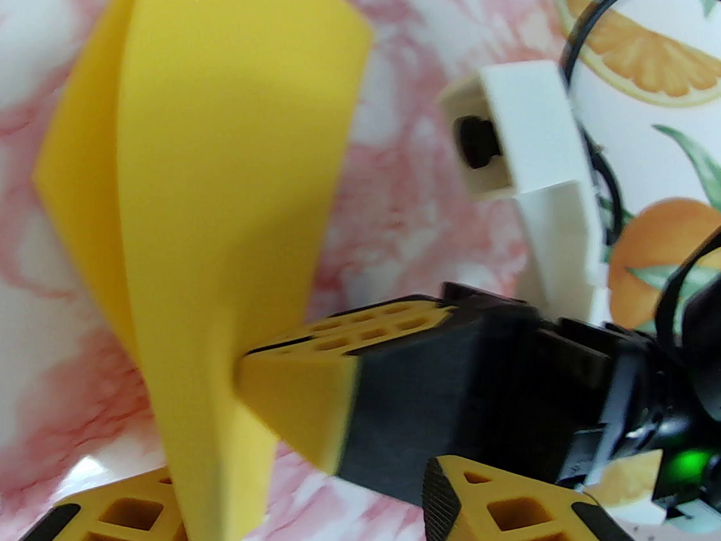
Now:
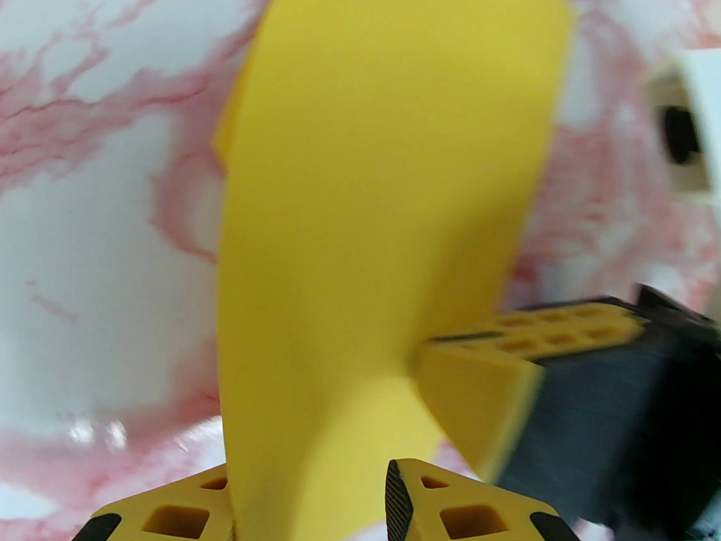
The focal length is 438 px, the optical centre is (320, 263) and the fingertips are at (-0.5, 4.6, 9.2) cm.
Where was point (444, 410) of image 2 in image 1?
[274, 417]
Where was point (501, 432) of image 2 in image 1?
[334, 428]
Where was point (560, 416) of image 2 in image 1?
[386, 401]
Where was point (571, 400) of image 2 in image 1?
[393, 385]
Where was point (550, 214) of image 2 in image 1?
[351, 226]
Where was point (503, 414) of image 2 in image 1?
[332, 411]
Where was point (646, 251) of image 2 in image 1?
[450, 252]
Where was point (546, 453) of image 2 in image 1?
[380, 438]
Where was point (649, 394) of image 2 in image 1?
[472, 374]
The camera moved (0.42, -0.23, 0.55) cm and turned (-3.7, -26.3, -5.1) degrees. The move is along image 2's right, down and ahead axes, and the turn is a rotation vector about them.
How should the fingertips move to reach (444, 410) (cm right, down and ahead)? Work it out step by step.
Same point in image 1: (274, 417)
Lens distortion: too large to triangulate
Estimated depth ≈ 10.9 cm
Right of the camera ≈ 3.3 cm
Down from the camera ≈ 4.0 cm
Offset = (right, down, depth) - fingertips = (3.3, 4.0, 10.9) - (-0.5, 4.6, 9.2) = (3.8, -0.6, 1.7) cm
Is that point where the fingertips would close? no
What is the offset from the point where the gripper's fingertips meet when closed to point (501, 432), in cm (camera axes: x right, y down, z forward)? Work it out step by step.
Same point in image 1: (334, 428)
Lens distortion: too large to triangulate
Estimated depth ≈ 9.1 cm
Right of the camera ≈ 4.3 cm
Down from the camera ≈ 4.0 cm
Offset = (right, down, depth) - fingertips = (4.3, 4.0, 9.1) - (-0.5, 4.6, 9.2) = (4.8, -0.6, -0.1) cm
Is that point where the fingertips would close? maybe
